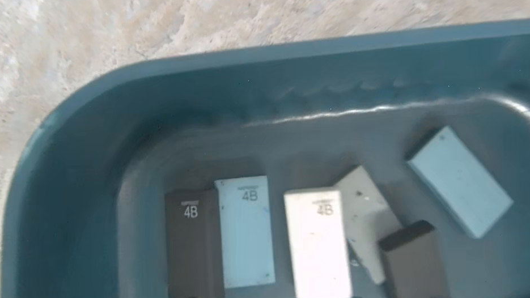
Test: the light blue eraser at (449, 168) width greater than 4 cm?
No
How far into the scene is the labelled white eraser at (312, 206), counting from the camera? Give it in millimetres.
Approx. 166 mm
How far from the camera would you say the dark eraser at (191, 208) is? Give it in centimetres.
Approx. 17 cm
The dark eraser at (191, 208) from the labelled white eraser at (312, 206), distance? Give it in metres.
Approx. 0.05 m
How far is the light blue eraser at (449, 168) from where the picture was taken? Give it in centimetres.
Approx. 18 cm
